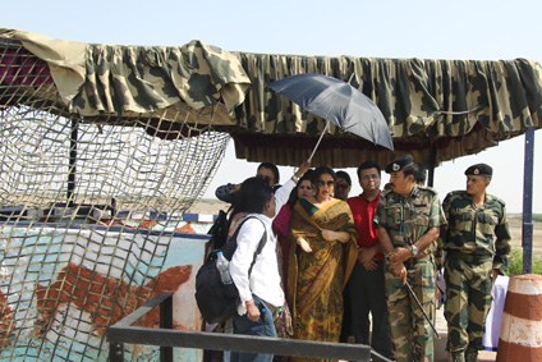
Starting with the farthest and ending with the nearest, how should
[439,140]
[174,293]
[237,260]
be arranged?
[439,140], [174,293], [237,260]

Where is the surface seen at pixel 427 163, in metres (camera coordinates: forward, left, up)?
(6.85, -2.15, 0.25)

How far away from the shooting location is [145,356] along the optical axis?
3.80m

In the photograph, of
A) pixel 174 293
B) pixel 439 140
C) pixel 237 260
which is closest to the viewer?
pixel 237 260

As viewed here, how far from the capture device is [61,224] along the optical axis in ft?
12.7

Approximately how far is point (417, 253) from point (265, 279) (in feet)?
4.44

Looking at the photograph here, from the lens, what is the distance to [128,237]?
3.84m

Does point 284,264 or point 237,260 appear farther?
point 284,264

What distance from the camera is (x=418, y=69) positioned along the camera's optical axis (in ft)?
14.4

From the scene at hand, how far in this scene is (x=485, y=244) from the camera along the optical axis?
393cm

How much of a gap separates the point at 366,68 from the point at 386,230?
146 cm

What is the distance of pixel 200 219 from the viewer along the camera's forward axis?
7.57 m

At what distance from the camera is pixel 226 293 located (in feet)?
9.59

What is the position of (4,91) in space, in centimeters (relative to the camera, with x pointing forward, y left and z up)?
(427, 213, 72)

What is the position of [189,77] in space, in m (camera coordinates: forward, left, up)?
(4.13, 0.64, 0.82)

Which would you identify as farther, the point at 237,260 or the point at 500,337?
the point at 500,337

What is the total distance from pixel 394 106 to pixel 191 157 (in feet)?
5.90

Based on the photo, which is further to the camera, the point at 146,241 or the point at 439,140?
the point at 439,140

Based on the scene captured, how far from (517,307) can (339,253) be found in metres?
1.48

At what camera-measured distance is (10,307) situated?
380 centimetres

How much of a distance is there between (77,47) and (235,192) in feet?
5.50

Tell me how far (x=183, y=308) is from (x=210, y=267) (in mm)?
935

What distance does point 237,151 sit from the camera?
22.8ft
